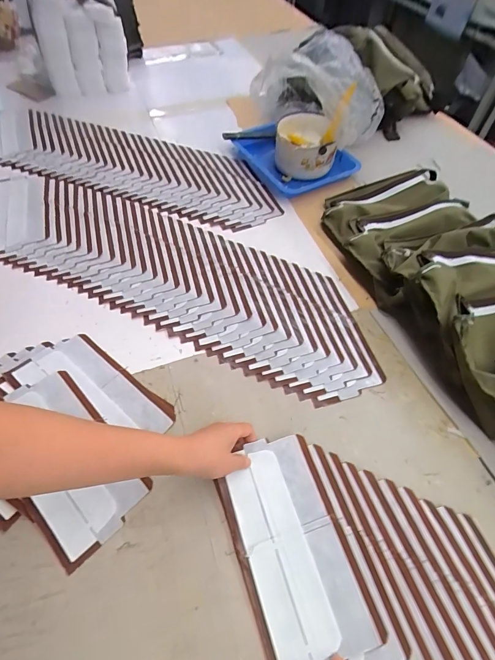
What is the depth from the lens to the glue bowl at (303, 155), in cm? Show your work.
Edge pixels: (305, 112), (305, 180)
Actual span across the view ≈ 14.9 cm
Span in the image = 180 − 112 = 68 px
Focal length ≈ 350 px
Depth = focal length × actual span / span in the image = 350 × 14.9 / 68 = 76.7 cm
